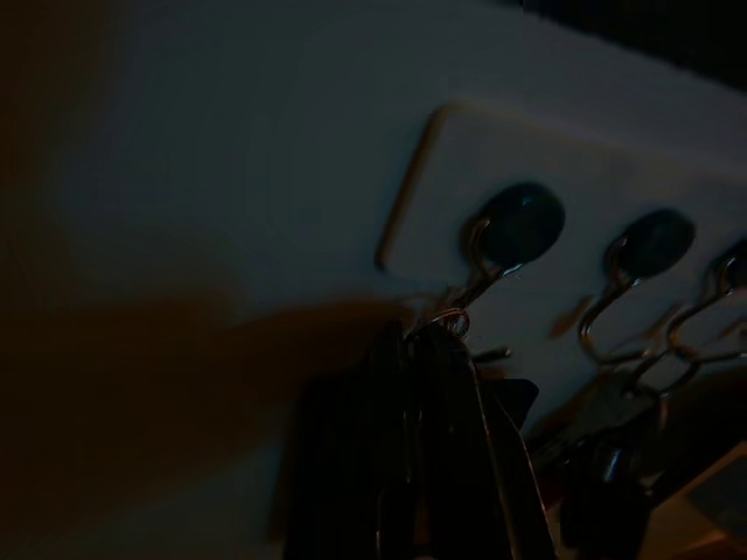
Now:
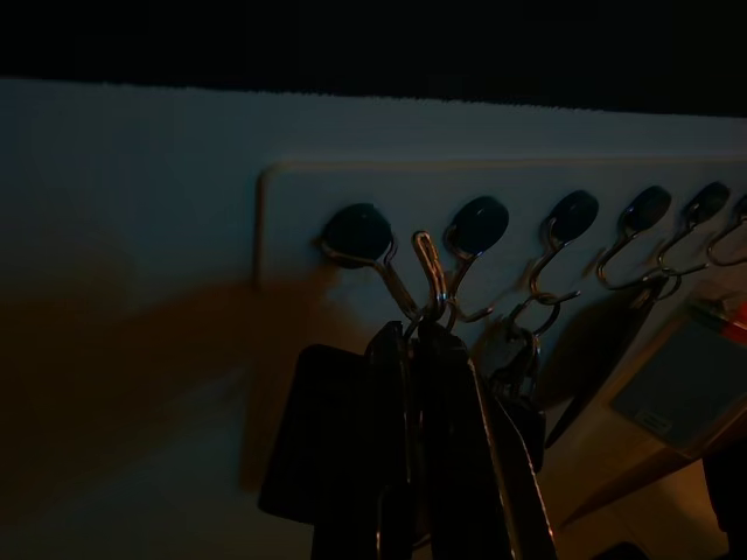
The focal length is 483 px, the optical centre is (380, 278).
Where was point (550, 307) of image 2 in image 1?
[685, 366]
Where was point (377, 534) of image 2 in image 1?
on the gripper
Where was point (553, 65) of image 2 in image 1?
out of view
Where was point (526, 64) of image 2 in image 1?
out of view
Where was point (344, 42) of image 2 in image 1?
out of view
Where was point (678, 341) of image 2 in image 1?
out of view
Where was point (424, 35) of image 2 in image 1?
out of view
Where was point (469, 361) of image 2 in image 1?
on the gripper
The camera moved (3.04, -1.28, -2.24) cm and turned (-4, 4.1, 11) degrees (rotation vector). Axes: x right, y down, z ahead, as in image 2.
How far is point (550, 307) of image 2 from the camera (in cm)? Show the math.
Same point in image 1: (685, 366)
Lens distortion: small
With the camera's turn undone = (685, 366) rotated by (4, -4.1, -11) degrees = (645, 275)
Parallax in x = 645 − 550 = 95 px
Pixels from centre = 645 − 380 = 265 px
Depth = (focal length × move right − pixels from centre × move ahead) / parallax = (483 × 3.04 − 265 × (-2.24)) / 95 = (1468.32 − (-593.6)) / 95 = 2061.92 / 95 = 21.7 cm
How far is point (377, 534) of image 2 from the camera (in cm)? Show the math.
Same point in image 1: it moves with the camera, so can't triangulate
Depth ≈ 6.3 cm
